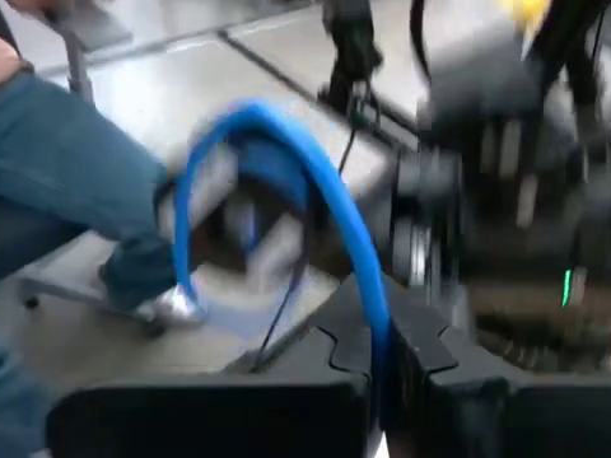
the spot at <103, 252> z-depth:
129cm
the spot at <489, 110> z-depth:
12cm
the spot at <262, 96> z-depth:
206cm
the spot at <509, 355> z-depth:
38cm
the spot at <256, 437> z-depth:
4cm
